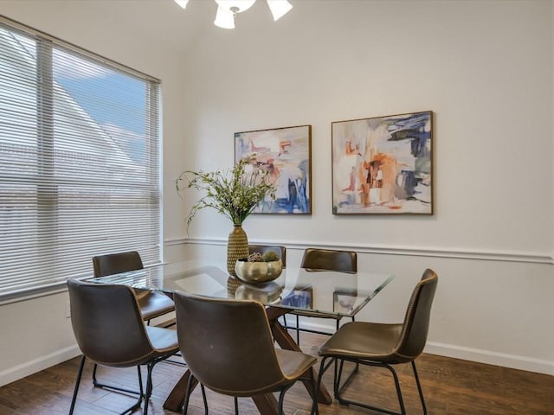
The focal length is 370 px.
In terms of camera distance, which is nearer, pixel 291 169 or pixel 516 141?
pixel 516 141

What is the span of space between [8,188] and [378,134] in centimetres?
285

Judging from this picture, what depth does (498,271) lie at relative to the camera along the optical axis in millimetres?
2801

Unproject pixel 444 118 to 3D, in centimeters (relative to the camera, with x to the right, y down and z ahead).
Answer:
(134, -72, 294)

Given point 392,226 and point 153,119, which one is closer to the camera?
point 392,226

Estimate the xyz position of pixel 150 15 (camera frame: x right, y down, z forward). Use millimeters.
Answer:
(-1210, -1837, 3506)

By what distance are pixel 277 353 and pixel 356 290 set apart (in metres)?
0.60

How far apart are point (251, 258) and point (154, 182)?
1.99m

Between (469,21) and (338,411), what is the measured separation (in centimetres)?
297

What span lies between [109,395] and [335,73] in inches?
122

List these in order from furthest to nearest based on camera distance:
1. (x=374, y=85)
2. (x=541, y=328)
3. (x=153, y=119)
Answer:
(x=153, y=119), (x=374, y=85), (x=541, y=328)

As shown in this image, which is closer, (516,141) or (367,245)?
(516,141)

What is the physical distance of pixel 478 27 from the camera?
2.83 m

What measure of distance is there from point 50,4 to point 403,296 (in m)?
3.64

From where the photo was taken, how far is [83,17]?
304 cm

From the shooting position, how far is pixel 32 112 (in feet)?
8.94

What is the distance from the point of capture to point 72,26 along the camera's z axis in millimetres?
2955

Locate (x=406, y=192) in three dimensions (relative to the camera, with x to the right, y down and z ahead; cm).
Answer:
(108, -13, 306)

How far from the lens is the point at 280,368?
4.97ft

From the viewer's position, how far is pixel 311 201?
11.4ft

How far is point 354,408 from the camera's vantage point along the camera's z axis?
2.22 meters

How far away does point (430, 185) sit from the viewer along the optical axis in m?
2.97

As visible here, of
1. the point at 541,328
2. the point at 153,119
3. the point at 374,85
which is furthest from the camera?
the point at 153,119
